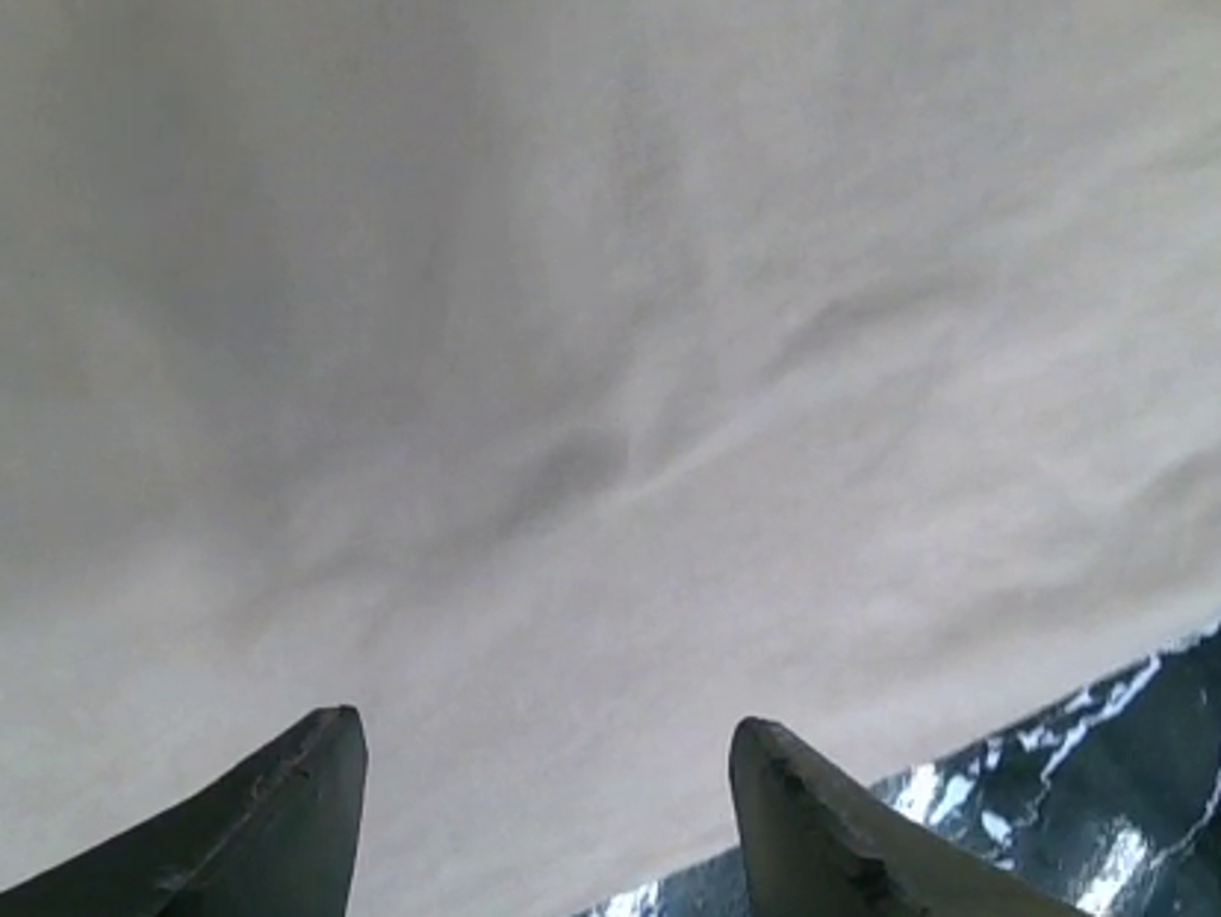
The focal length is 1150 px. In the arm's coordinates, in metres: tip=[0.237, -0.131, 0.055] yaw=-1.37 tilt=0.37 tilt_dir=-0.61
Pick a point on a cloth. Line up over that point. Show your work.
Cloth: pixel (579, 322)
Going straight down, the gripper lands at: (471, 554)
Gap right in the image ≈ 0.017 m
Gap up in the image ≈ 0.038 m
Image right, in the arm's axes = (cos(yaw), sin(yaw)) = (cos(-1.37), sin(-1.37)) = (0.199, -0.980)
Image up, in the arm's axes = (-sin(yaw), cos(yaw)) = (0.980, 0.199)
Move = gap right × image right + gap up × image up = 0.017 × (0.199, -0.980) + 0.038 × (0.980, 0.199) = (0.041, -0.009) m
Goal = tip + move = (0.237, -0.131) + (0.041, -0.009) = (0.278, -0.140) m
Length of the move = √(0.041² + (-0.009)²) = 0.042 m
Lined up before moving (within 0.02 m)? 0.042 ≥ 0.02, so no
